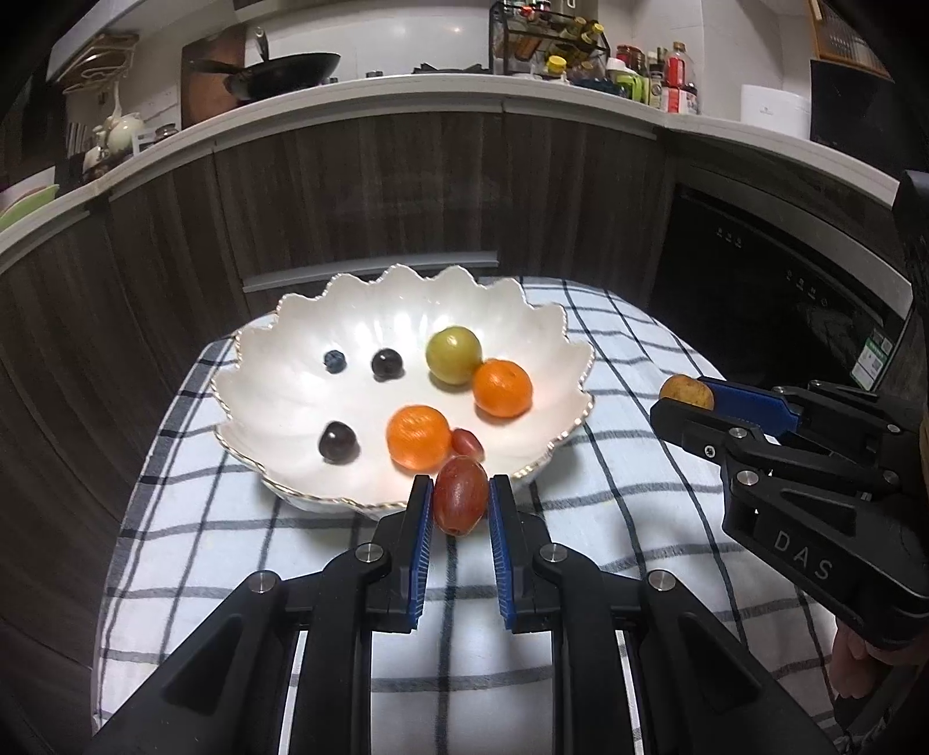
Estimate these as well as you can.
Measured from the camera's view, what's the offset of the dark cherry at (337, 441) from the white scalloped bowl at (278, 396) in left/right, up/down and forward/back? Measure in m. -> right 0.068 m, down 0.031 m and back 0.040 m
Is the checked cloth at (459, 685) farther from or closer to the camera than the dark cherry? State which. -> closer
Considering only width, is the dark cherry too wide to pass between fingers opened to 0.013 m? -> yep
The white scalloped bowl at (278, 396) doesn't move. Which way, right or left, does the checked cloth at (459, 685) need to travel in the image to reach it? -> left
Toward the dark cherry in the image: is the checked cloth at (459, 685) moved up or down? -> up
